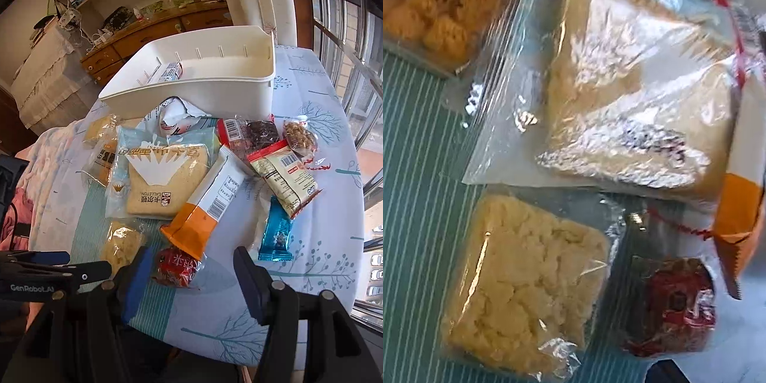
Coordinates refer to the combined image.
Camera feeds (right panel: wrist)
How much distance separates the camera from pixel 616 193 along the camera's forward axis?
185 mm

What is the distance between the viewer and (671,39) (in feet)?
0.51

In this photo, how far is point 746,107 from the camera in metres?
0.20

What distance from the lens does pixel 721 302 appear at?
0.21 m

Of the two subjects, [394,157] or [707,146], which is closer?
[394,157]

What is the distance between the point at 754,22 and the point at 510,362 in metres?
0.27

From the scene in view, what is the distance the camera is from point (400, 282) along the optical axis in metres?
0.15

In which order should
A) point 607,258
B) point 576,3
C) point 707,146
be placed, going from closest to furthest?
point 576,3, point 607,258, point 707,146

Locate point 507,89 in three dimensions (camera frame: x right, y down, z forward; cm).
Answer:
(-2.5, -4.1, 14.1)

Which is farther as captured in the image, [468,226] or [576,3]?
[468,226]

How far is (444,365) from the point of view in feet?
0.50

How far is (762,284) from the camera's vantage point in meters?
0.23

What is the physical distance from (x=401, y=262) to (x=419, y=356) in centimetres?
4.6

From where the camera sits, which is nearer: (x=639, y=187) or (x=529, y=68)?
(x=529, y=68)

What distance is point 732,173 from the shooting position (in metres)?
0.18

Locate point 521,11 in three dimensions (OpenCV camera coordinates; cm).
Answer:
(-1.8, -7.6, 14.0)

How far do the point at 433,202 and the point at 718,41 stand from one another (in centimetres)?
16.8

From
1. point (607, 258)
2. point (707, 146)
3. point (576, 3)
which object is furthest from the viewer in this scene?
point (707, 146)

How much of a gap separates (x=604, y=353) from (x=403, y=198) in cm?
12.9

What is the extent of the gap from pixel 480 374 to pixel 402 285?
0.06 metres

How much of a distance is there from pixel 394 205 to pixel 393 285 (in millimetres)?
37

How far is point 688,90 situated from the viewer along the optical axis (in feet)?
0.56

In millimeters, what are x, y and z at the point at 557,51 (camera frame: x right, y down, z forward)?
(-5, -59, 149)
